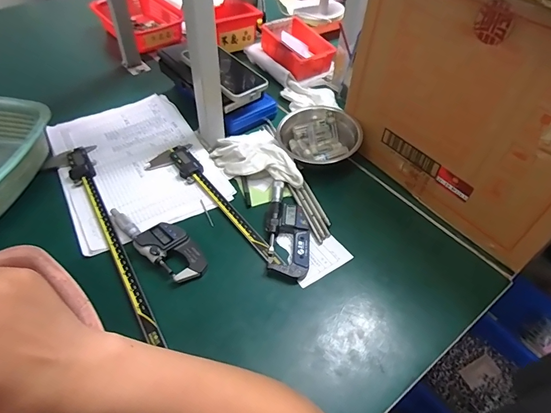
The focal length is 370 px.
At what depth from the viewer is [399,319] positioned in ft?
1.391

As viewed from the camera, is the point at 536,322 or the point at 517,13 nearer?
the point at 517,13

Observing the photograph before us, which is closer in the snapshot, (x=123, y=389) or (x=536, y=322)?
(x=123, y=389)

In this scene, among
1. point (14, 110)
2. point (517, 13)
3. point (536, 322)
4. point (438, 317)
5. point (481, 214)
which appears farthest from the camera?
point (536, 322)

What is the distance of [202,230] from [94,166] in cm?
20.5

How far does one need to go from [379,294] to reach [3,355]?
14.68 inches

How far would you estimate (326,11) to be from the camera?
0.924 meters

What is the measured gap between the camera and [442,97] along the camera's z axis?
0.454 m

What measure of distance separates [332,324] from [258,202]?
0.201 metres

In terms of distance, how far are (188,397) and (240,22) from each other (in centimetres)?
74.3

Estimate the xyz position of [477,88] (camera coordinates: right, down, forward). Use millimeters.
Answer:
(223, -130, 412)

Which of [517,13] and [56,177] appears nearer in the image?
[517,13]

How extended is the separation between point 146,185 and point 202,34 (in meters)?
0.225

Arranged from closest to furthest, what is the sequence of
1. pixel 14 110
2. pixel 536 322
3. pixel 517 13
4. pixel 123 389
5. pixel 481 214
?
1. pixel 123 389
2. pixel 517 13
3. pixel 481 214
4. pixel 14 110
5. pixel 536 322

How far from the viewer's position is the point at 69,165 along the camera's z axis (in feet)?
1.800

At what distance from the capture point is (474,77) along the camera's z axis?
0.411 m

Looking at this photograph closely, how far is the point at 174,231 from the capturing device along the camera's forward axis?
1.549 feet

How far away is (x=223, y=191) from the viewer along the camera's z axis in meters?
0.542

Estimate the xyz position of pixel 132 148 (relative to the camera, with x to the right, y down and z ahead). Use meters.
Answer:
(-0.235, -0.096, 0.604)

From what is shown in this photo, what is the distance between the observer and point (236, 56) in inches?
30.96

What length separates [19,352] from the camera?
184 mm

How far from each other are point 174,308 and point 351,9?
55.0 cm

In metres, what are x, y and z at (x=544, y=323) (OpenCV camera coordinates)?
(0.813, 0.353, 1.132)
